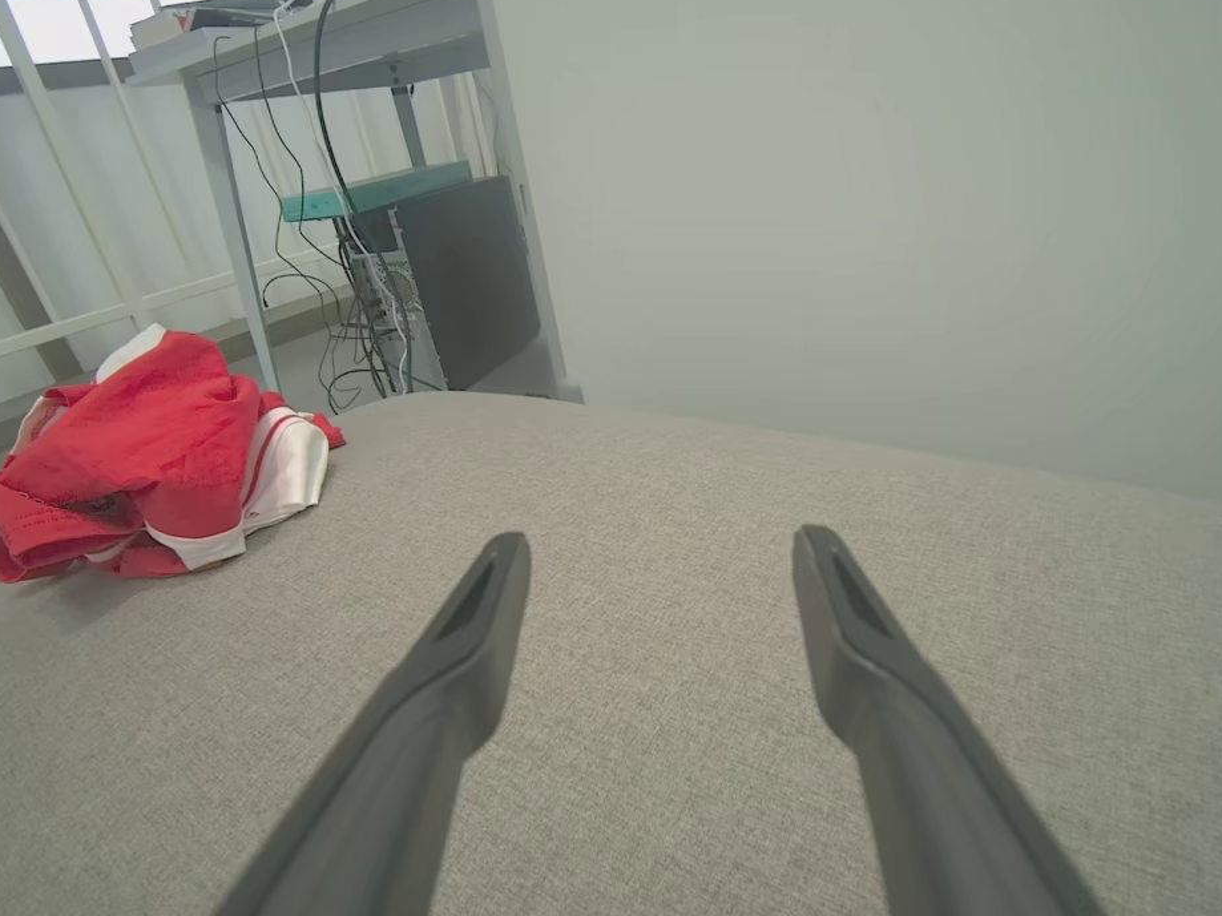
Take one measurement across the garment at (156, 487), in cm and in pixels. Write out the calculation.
Real span ~ 12.5 cm
Edge pixels: (90, 383), (208, 568)
Span in pixels = sqrt((208 - 90)**2 + (568 - 383)**2) = 219 px
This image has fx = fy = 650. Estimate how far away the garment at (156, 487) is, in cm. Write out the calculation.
Distance = focal length * real span / span in pixels = 650 * 12.5 / 219 = 37.1 cm
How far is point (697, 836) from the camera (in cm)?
20.1
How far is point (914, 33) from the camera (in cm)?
54.4
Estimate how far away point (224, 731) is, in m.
0.269
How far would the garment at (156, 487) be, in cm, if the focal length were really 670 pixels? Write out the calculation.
Distance = focal length * real span / span in pixels = 670 * 12.5 / 219 = 38.2 cm
